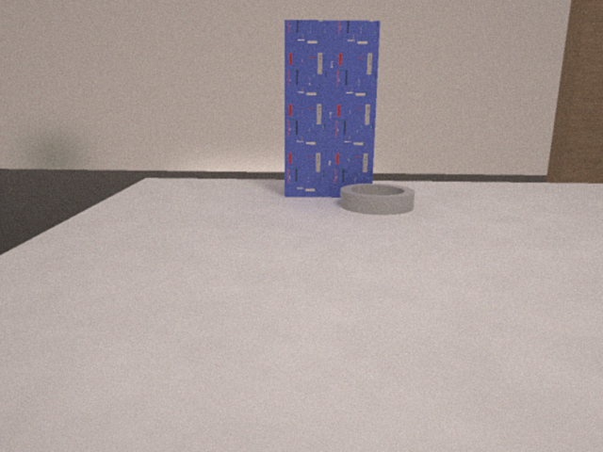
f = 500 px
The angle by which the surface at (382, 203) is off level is 90 degrees.
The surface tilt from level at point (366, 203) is 90 degrees.
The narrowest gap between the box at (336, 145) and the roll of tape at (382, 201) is 6 mm.
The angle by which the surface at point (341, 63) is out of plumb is 0 degrees.
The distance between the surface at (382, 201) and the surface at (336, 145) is 138 mm.
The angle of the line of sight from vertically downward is 75 degrees.
